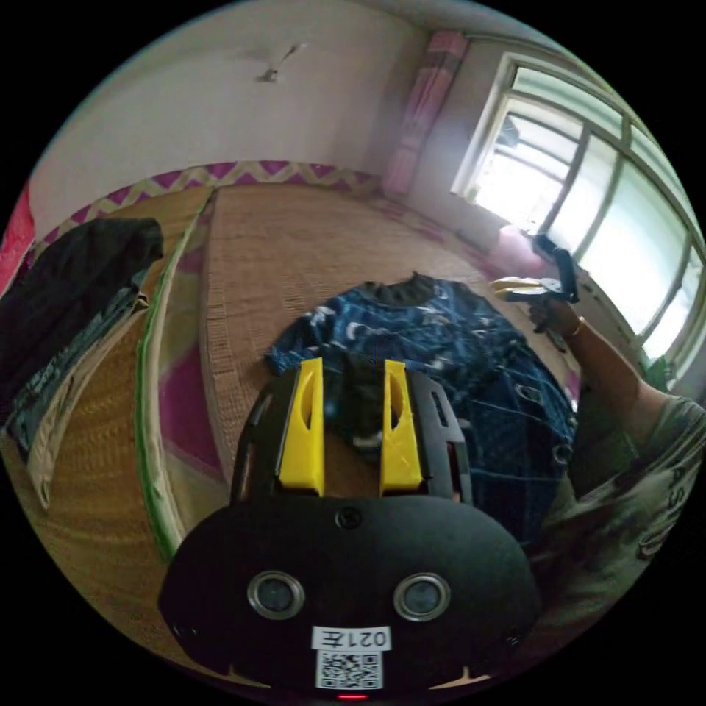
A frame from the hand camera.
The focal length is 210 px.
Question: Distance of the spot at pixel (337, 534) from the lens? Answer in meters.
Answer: Maybe 0.043 m.

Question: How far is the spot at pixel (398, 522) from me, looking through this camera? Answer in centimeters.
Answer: The spot at pixel (398, 522) sits about 4.5 cm away.

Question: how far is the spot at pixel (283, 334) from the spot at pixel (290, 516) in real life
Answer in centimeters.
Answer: About 35.8 cm.

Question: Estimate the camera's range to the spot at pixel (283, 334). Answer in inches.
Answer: The spot at pixel (283, 334) sits about 14.6 in away.

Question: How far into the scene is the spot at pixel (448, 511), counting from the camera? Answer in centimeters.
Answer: Around 4.7 cm.

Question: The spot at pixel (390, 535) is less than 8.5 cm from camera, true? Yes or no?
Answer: yes

